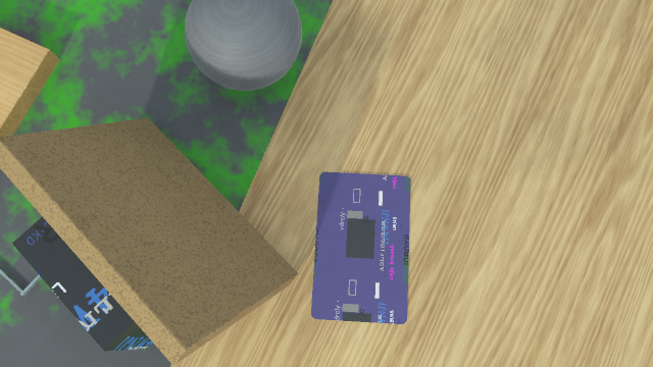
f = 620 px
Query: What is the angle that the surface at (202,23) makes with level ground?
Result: 37 degrees.
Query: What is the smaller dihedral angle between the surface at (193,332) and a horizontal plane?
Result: 56 degrees.
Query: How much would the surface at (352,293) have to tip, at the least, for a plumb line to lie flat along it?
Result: 90 degrees.
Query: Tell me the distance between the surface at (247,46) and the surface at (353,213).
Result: 11.3 cm.
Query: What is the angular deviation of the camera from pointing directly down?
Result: 14 degrees.
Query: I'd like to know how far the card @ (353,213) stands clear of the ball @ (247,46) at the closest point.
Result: 6.0 cm.
